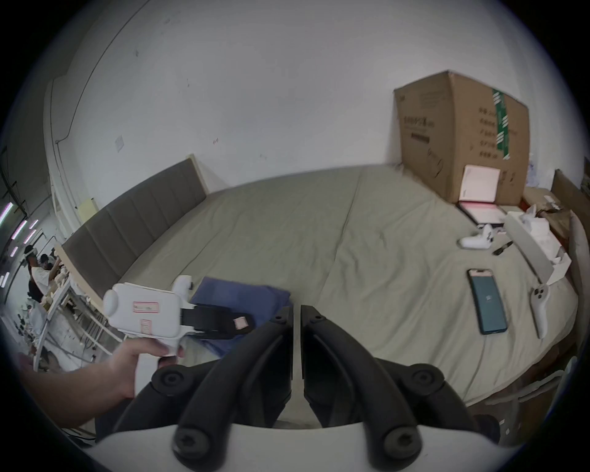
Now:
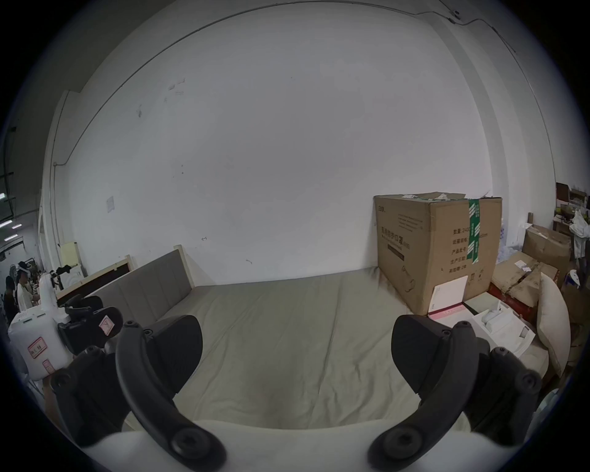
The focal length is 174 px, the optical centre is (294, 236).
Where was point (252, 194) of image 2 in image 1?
[263, 88]
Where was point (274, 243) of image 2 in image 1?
[289, 134]
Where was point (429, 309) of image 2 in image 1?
[460, 195]
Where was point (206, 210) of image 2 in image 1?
[217, 113]
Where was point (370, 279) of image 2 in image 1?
[393, 170]
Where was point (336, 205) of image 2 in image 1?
[353, 93]
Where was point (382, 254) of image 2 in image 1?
[406, 147]
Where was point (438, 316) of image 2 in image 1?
[470, 206]
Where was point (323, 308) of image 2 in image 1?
[341, 188]
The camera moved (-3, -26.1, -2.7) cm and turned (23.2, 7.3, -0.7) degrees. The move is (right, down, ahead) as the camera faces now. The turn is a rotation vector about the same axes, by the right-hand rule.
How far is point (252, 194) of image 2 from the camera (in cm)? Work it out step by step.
Match in image 1: (263, 88)
Lens distortion: too large to triangulate
Depth ≈ 112.9 cm
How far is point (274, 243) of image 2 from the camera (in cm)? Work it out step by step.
Match in image 1: (289, 134)
Lens distortion: too large to triangulate
Depth ≈ 119.7 cm
